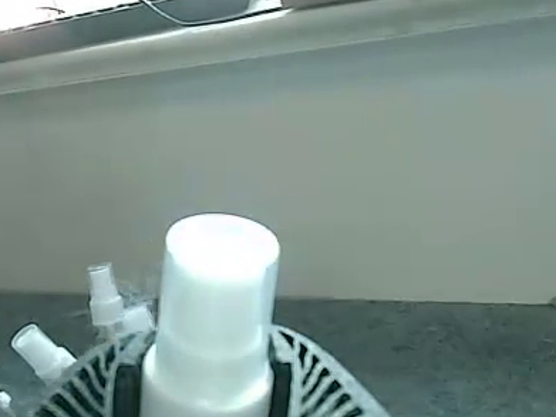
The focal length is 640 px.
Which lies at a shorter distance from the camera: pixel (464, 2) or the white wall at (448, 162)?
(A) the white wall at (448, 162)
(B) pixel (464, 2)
B
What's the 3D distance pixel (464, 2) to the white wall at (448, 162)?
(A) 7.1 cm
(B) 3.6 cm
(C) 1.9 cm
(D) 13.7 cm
D
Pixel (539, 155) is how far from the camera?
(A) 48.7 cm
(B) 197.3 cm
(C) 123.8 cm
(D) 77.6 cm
A
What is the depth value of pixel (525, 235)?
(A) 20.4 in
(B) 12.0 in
A
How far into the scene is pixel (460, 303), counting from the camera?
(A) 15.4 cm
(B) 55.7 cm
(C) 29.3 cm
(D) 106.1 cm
B
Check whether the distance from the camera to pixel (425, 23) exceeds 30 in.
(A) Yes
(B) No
B
